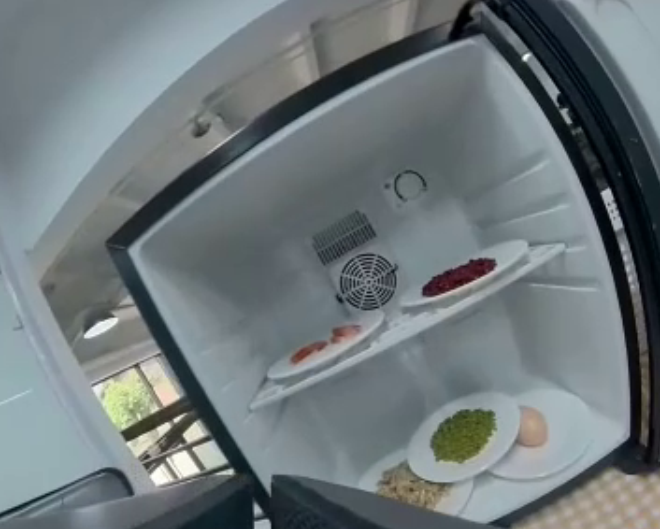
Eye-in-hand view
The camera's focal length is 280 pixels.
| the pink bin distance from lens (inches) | no pink bin in this image |
| more distant of the surface at (262, 464) / the surface at (363, 167) | surface at (363, 167) |
